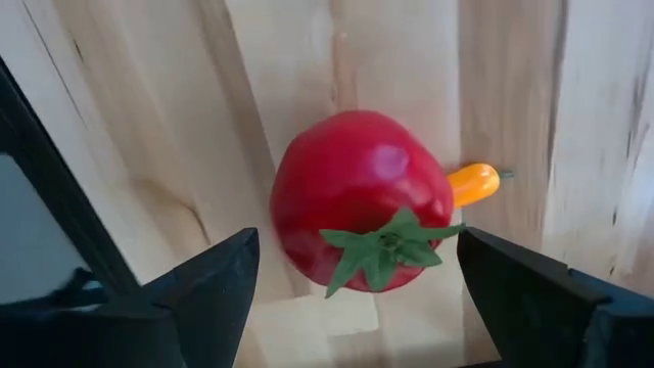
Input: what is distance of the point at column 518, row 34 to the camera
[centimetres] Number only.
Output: 13.3
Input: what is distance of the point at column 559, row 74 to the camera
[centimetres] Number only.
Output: 14.1
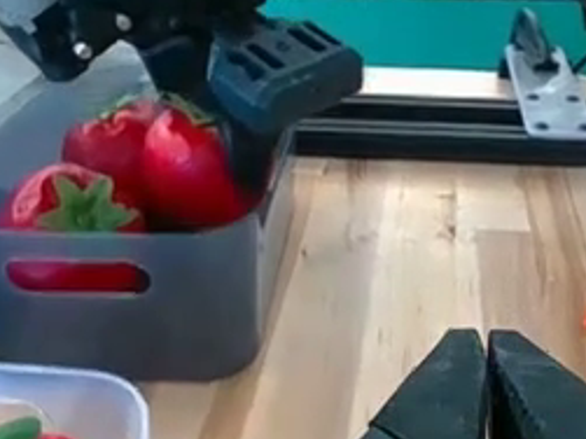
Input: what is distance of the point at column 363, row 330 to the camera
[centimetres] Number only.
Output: 36.9
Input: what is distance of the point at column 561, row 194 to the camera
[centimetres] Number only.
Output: 47.1
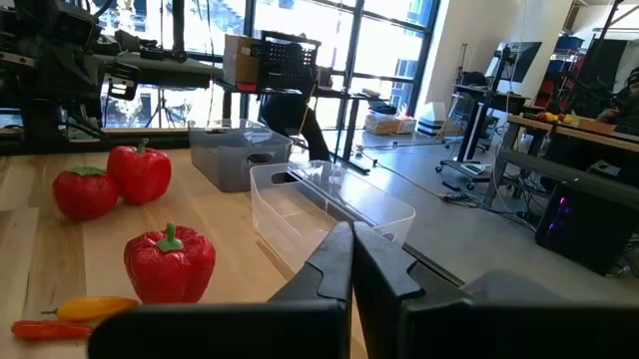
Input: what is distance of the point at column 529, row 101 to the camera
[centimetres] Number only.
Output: 364.1
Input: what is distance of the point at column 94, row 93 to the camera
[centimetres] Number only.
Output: 43.2
